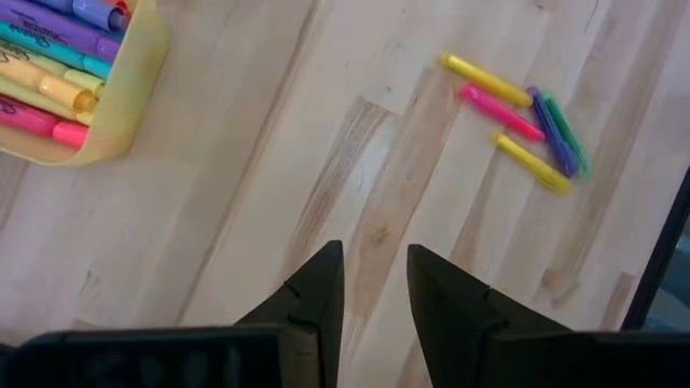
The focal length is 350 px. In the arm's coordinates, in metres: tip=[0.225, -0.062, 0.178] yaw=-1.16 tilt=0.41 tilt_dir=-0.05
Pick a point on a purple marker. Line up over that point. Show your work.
Purple marker: pixel (562, 151)
Spot straight below the gripper: (320, 224)
Error right in the image ≈ 0.207 m
Error up in the image ≈ 0.062 m
Image right, in the arm's axes = (cos(yaw), sin(yaw)) = (cos(-1.16), sin(-1.16)) = (0.399, -0.917)
Image up, in the arm's axes = (-sin(yaw), cos(yaw)) = (0.917, 0.399)
Move = error right × image right + error up × image up = 0.207 × (0.399, -0.917) + 0.062 × (0.917, 0.399) = (0.139, -0.165) m
Target = tip + move = (0.225, -0.062) + (0.139, -0.165) = (0.364, -0.227) m
Length of the move = √(0.139² + (-0.165)²) = 0.216 m
Lined up to begin with (within 0.02 m)? 0.216 ≥ 0.02, so no
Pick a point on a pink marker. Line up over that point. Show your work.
Pink marker: pixel (470, 92)
Spot straight below the gripper: (320, 224)
Error right in the image ≈ 0.123 m
Error up in the image ≈ 0.110 m
Image right, in the arm's axes = (cos(yaw), sin(yaw)) = (cos(-1.16), sin(-1.16)) = (0.399, -0.917)
Image up, in the arm's axes = (-sin(yaw), cos(yaw)) = (0.917, 0.399)
Move = error right × image right + error up × image up = 0.123 × (0.399, -0.917) + 0.110 × (0.917, 0.399) = (0.150, -0.069) m
Target = tip + move = (0.225, -0.062) + (0.150, -0.069) = (0.375, -0.131) m
Length of the move = √(0.150² + (-0.069)²) = 0.165 m
Lined up to begin with (within 0.02 m)? 0.165 ≥ 0.02, so no
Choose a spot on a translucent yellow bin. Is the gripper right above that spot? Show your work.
Translucent yellow bin: pixel (130, 84)
Spot straight below the gripper: (320, 224)
Error right in the image ≈ -0.129 m
Error up in the image ≈ 0.095 m
Image right, in the arm's axes = (cos(yaw), sin(yaw)) = (cos(-1.16), sin(-1.16)) = (0.399, -0.917)
Image up, in the arm's axes = (-sin(yaw), cos(yaw)) = (0.917, 0.399)
Move = error right × image right + error up × image up = -0.129 × (0.399, -0.917) + 0.095 × (0.917, 0.399) = (0.036, 0.156) m
Target = tip + move = (0.225, -0.062) + (0.036, 0.156) = (0.261, 0.094) m
Length of the move = √(0.036² + 0.156²) = 0.160 m
Lined up (within 0.02 m)? 0.160 ≥ 0.02, so no
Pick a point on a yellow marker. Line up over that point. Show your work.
Yellow marker: pixel (492, 84)
Spot straight below the gripper: (320, 224)
Error right in the image ≈ 0.142 m
Error up in the image ≈ 0.117 m
Image right, in the arm's axes = (cos(yaw), sin(yaw)) = (cos(-1.16), sin(-1.16)) = (0.399, -0.917)
Image up, in the arm's axes = (-sin(yaw), cos(yaw)) = (0.917, 0.399)
Move = error right × image right + error up × image up = 0.142 × (0.399, -0.917) + 0.117 × (0.917, 0.399) = (0.164, -0.084) m
Target = tip + move = (0.225, -0.062) + (0.164, -0.084) = (0.389, -0.146) m
Length of the move = √(0.164² + (-0.084)²) = 0.184 m
Lined up to begin with (within 0.02 m)? 0.184 ≥ 0.02, so no
